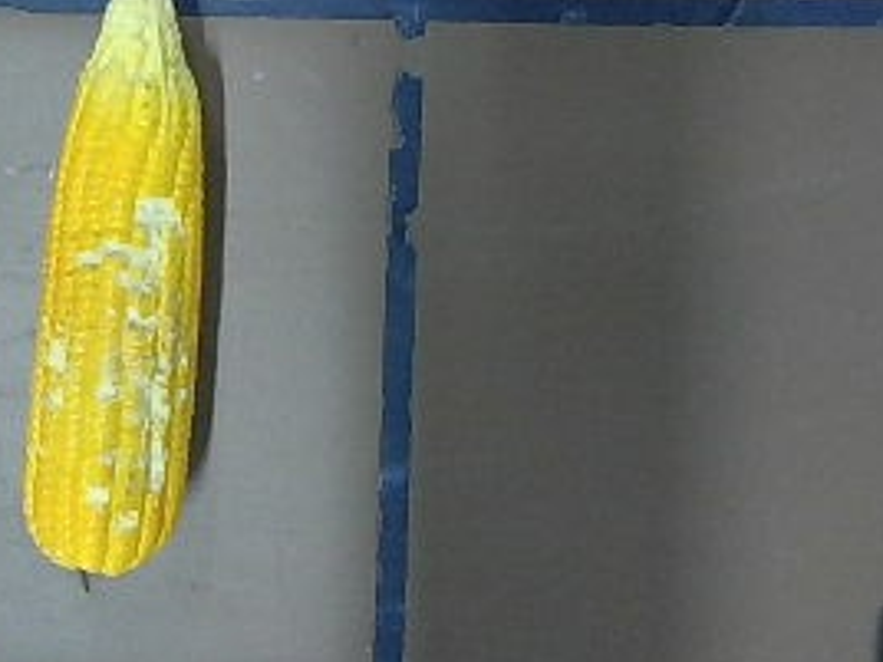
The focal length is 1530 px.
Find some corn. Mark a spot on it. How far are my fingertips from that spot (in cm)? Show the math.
Where the fingertips would meet: at (397, 652), depth ≈ 16.0 cm
Corn: at (113, 393), depth ≈ 45.2 cm
Forward = object depth - fingertip depth = 45.2 - 16.0 = 29.2 cm
Right of the fingertips ≈ -6.1 cm
Down from the fingertips ≈ 2.8 cm
Total distance = √(forward² + right² + down²) = √(29.2² + (-6.1)² + 2.8²) = 30.0 cm
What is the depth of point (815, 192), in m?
0.489
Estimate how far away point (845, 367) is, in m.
0.496
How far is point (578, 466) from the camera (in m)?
0.502
